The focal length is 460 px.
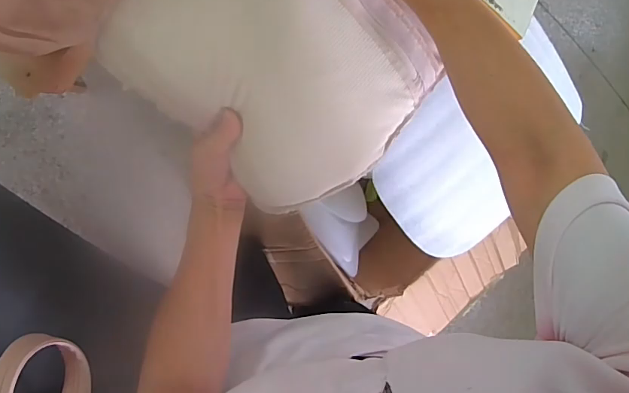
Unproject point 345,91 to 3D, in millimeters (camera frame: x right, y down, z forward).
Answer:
(29, -93, 408)

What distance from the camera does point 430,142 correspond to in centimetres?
63.2

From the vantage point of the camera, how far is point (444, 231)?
0.68m

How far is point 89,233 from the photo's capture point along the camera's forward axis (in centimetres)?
118.2

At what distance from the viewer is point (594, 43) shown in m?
1.44

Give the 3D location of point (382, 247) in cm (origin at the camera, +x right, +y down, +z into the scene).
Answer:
(16.4, 12.2, 109.1)

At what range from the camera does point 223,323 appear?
40.8cm

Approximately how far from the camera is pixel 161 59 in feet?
1.16

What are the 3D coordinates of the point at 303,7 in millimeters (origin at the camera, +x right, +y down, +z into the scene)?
(-6, -171, 397)

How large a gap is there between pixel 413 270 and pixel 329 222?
210mm

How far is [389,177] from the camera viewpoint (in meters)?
0.63

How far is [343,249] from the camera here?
93.2cm

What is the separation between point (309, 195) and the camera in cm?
43.8

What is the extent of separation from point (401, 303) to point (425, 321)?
0.10 meters
